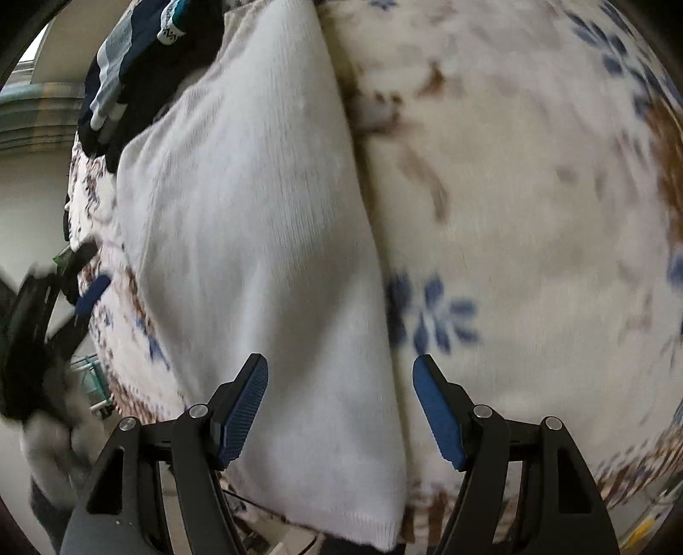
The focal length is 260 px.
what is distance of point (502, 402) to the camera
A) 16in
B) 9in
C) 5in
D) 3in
C)
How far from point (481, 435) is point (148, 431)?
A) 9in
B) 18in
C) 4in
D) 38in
C)
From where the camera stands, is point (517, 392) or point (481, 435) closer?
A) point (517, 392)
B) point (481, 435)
B)
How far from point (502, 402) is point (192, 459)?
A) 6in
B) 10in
A)
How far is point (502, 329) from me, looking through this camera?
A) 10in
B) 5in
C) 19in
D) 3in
B)
